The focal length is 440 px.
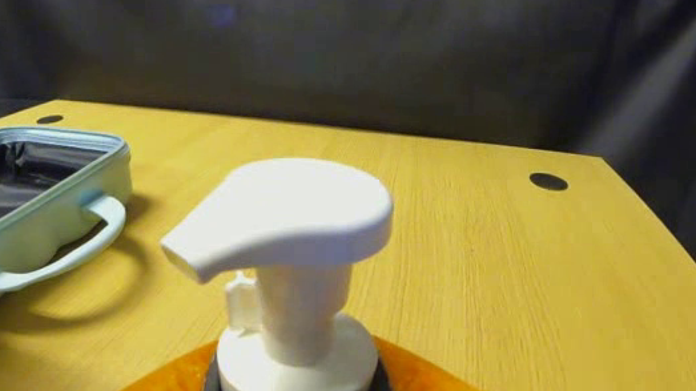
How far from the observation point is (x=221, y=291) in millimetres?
320

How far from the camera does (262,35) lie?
2.153 ft

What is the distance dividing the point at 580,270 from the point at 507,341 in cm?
14.0

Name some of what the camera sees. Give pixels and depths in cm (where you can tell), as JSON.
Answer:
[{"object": "white pump bottle", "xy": [294, 307], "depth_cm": 9.7}, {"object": "suitcase handle", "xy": [55, 261]}, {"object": "wooden table", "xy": [535, 295], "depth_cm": 33.8}]

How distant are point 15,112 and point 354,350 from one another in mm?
1012

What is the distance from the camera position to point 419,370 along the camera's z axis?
0.408 feet

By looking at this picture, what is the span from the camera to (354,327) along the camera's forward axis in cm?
12.5

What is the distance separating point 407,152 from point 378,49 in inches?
7.75

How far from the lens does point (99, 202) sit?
34.1 centimetres

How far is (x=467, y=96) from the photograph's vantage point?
0.669 m

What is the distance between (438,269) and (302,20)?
501 millimetres

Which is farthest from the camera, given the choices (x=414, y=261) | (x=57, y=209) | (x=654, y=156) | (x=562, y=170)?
(x=654, y=156)

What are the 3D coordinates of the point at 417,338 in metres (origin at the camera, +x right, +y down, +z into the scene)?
(0.053, 0.119, 0.293)

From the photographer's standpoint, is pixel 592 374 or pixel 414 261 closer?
pixel 592 374

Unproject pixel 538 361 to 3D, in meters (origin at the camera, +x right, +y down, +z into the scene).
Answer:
(0.143, 0.139, 0.269)

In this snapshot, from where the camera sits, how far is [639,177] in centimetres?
69.6

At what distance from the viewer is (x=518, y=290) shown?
1.135 ft

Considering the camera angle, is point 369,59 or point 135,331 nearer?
point 135,331
